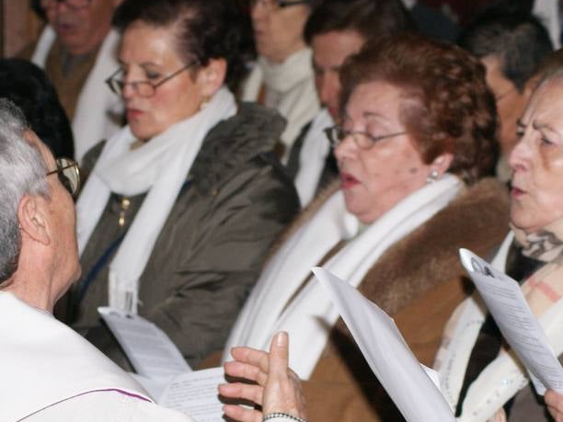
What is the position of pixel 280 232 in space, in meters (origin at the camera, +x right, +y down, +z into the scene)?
(0.00, 0.05, 3.66)

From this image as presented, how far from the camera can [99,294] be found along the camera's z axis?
3.79 m

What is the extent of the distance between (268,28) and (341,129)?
1733 millimetres

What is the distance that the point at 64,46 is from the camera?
212 inches

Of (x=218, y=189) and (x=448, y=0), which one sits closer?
(x=218, y=189)

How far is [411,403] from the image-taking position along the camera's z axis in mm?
2164

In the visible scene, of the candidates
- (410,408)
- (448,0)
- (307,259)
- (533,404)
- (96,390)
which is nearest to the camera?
(96,390)

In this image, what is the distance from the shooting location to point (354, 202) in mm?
3306

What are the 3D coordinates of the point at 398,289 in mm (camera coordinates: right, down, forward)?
(255, 170, 3116)

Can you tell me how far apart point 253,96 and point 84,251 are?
1693 millimetres

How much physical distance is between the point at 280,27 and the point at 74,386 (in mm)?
3306

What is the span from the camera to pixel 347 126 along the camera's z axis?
3.29 m

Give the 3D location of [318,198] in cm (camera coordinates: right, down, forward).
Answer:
(9, -3, 361)

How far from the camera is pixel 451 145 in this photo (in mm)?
3281

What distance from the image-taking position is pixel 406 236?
125 inches

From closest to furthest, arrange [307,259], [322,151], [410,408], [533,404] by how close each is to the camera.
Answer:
1. [410,408]
2. [533,404]
3. [307,259]
4. [322,151]

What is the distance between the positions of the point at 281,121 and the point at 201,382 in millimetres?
1238

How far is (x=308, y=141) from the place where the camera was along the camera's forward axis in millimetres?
4673

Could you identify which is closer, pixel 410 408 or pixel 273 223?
pixel 410 408

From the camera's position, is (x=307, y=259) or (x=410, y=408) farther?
(x=307, y=259)

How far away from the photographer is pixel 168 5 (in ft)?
12.3

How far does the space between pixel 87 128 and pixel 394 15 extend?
4.27 ft

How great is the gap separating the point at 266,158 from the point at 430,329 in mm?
769
